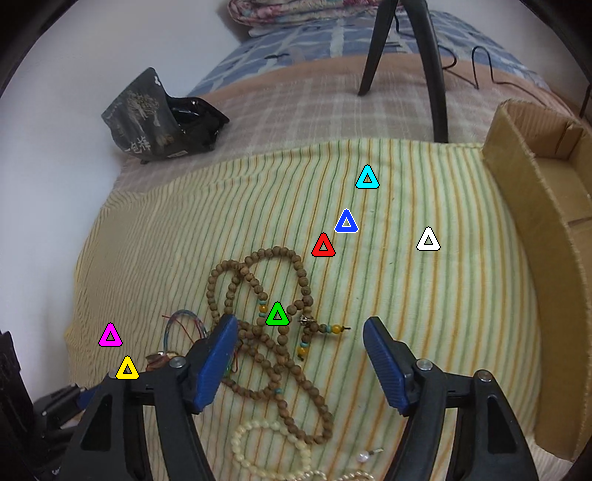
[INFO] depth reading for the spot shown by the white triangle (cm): 14.5
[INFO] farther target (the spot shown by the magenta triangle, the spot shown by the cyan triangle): spot shown by the magenta triangle
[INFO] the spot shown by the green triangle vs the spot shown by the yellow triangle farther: spot shown by the yellow triangle
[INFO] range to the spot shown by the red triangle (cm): 17.1
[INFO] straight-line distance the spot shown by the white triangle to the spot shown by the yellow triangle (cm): 34.3
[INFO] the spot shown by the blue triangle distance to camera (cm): 17.1
